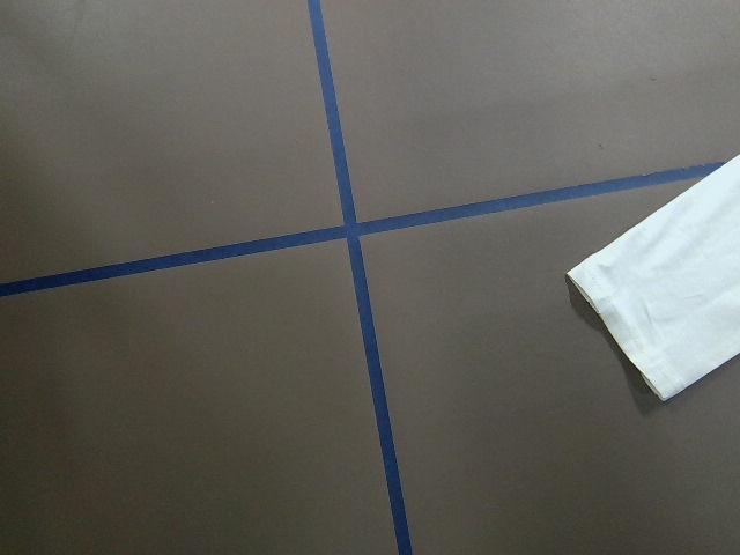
> Report the depth value at point (x=139, y=535).
A) 40.3 centimeters
B) 84.8 centimeters
A) 40.3 centimeters
> Depth of point (x=424, y=342) from the viewer?
A) 21.8 centimeters
B) 41.1 centimeters
B) 41.1 centimeters
> Need depth of point (x=223, y=411) from the camera.
A) 22.6 centimeters
B) 74.5 centimeters
C) 12.4 centimeters
D) 41.0 centimeters
D) 41.0 centimeters
> What's the depth to point (x=13, y=111)?
A) 25.9 centimeters
B) 43.5 centimeters
B) 43.5 centimeters
